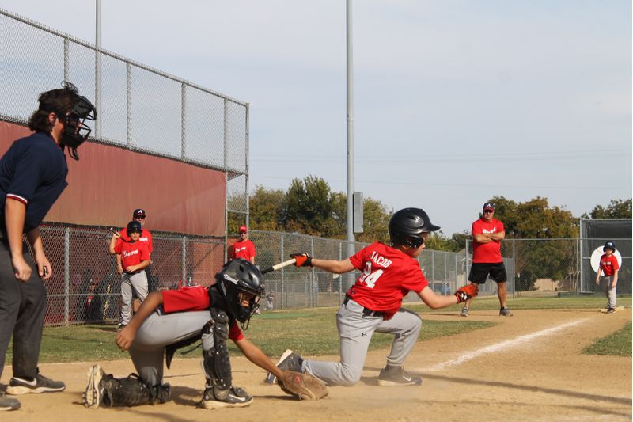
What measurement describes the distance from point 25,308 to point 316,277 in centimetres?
1868

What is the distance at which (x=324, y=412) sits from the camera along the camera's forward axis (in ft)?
17.3

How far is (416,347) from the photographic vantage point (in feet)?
32.8

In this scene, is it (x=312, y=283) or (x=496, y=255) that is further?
(x=312, y=283)

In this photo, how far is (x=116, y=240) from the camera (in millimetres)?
13914

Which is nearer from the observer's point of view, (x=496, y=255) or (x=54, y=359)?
(x=54, y=359)

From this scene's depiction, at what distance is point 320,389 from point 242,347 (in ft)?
2.19

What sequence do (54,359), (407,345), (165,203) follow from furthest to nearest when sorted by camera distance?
1. (165,203)
2. (54,359)
3. (407,345)

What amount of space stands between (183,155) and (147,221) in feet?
6.88

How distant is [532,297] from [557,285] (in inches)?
721

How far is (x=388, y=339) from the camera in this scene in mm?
11180

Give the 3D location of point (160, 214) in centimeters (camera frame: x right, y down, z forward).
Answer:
(-339, 7, 1750)

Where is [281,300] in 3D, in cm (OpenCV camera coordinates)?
(-95, 241, 2173)

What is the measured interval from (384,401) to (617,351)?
460cm

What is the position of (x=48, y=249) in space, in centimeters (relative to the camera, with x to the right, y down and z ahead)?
(-469, 67, 1413)

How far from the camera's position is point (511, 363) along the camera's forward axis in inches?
324

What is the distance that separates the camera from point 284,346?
10.1 meters

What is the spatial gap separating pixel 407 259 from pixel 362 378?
141cm

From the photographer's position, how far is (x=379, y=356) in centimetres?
909

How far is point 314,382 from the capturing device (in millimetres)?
5824

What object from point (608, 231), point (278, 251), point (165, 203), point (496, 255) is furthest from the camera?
point (608, 231)

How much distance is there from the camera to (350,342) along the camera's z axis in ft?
20.4

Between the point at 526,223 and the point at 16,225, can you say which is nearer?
the point at 16,225
